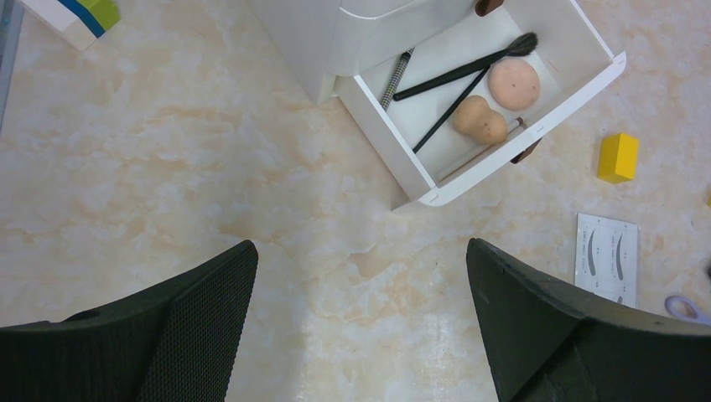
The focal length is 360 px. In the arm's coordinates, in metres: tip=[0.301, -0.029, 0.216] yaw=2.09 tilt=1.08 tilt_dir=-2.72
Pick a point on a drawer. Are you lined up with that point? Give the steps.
Drawer: at (576, 64)
Spot straight below the gripper: (319, 263)
Offset right in the image ≈ 0.262 m
Offset up in the image ≈ 0.211 m
Image right, in the arm's axes = (cos(yaw), sin(yaw)) = (cos(2.09), sin(2.09)) = (-0.496, 0.868)
Image up, in the arm's axes = (-sin(yaw), cos(yaw)) = (-0.868, -0.496)
Move = offset right · image right + offset up · image up = 0.262 · (-0.496, 0.868) + 0.211 · (-0.868, -0.496) = (-0.313, 0.123) m
New position = tip + move = (0.301, -0.029) + (-0.313, 0.123) = (-0.012, 0.094) m
Distance to move = √((-0.313)² + 0.123²) = 0.336 m
Lined up (within 0.02 m)? 0.336 ≥ 0.02, so no
